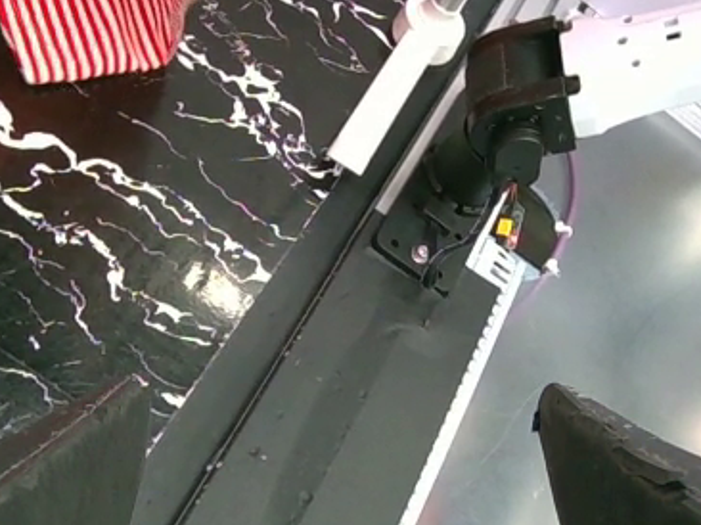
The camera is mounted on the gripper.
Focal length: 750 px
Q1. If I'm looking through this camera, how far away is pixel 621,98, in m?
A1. 0.460m

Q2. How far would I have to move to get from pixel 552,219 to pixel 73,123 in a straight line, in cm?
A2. 38.0cm

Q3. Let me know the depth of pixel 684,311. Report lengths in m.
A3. 0.656m

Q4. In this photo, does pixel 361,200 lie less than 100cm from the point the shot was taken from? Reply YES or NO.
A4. YES

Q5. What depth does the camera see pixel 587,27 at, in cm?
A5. 47.5cm

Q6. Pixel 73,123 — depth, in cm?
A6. 50.2cm

